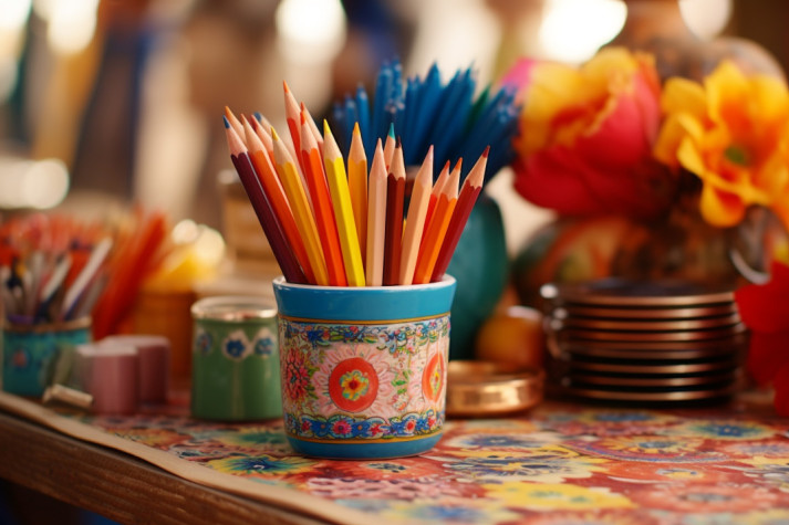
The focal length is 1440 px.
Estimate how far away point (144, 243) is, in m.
1.025
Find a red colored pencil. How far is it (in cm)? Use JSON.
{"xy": [322, 206], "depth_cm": 73.6}
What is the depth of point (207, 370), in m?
0.856
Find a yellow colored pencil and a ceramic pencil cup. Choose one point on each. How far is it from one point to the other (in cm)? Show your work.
Yellow colored pencil: pixel (343, 209), depth ≈ 73.4 cm
Ceramic pencil cup: pixel (363, 368), depth ≈ 73.9 cm
Gap across the image ≈ 8.2 cm
Depth gap = 73.9 - 73.4 = 0.5 cm
Total distance = √(gap across the image² + depth gap²) = √(8.2² + 0.5²) = 8.2 cm
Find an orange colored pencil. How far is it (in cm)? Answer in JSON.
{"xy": [276, 198], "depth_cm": 74.1}
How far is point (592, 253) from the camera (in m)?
0.986
